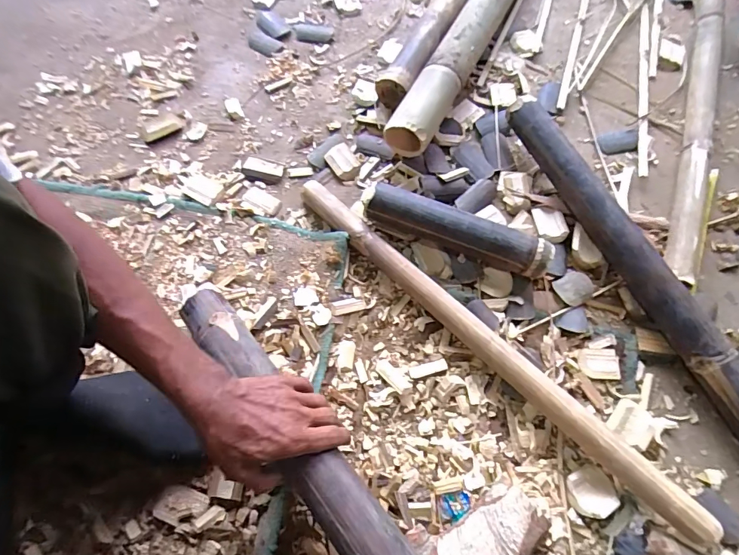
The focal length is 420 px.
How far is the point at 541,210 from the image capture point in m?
0.645

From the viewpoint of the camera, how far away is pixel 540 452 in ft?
1.738

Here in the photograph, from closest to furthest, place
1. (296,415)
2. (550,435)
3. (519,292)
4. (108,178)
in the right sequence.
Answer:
(296,415), (550,435), (519,292), (108,178)

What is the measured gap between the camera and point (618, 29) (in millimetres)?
796

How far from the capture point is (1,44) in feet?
2.476

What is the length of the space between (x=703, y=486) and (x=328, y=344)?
49.8 centimetres

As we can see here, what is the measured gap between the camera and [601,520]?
50.1 centimetres

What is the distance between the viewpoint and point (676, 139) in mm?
708

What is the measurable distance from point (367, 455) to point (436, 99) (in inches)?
19.82

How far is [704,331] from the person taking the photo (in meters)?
0.528

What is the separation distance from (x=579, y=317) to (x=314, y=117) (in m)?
0.519

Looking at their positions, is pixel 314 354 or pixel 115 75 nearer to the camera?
pixel 314 354

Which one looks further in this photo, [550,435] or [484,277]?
[484,277]

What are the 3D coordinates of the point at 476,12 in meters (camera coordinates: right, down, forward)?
(0.179, -0.442, 0.707)

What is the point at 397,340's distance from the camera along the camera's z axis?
57.6 cm

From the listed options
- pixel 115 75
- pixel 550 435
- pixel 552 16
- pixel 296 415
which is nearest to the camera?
pixel 296 415

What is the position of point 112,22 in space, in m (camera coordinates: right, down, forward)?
(-0.466, -0.464, 0.770)

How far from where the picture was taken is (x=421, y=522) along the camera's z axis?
49.3 cm

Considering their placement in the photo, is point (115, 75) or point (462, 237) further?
point (115, 75)

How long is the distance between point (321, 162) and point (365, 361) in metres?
0.325

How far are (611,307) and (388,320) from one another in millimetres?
317

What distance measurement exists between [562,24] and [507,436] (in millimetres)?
748

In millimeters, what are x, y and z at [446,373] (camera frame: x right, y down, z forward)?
(101, 126, 556)
